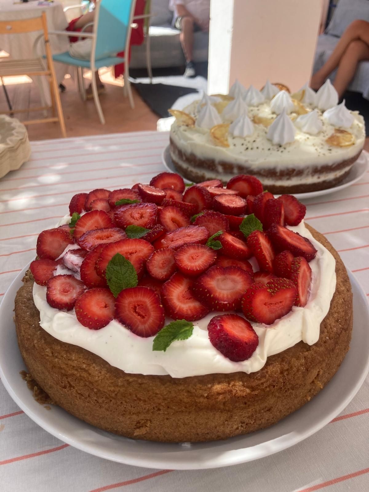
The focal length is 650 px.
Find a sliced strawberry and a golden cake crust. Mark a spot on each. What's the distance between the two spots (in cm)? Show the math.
Sliced strawberry: pixel (222, 287), depth ≈ 49.7 cm
Golden cake crust: pixel (187, 393), depth ≈ 45.9 cm
Difference across the image ≈ 7.7 cm
Depth difference = 49.7 - 45.9 = 3.8 cm
Straight-line distance = √(difference across the image² + depth difference²) = √(7.7² + 3.8²) = 8.6 cm
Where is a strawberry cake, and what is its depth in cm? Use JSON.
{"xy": [184, 310], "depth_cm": 48.2}
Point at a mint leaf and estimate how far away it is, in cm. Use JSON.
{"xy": [172, 334], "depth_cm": 45.9}
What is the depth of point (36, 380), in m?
0.50
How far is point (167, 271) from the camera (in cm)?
51.6
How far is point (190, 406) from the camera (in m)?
0.46
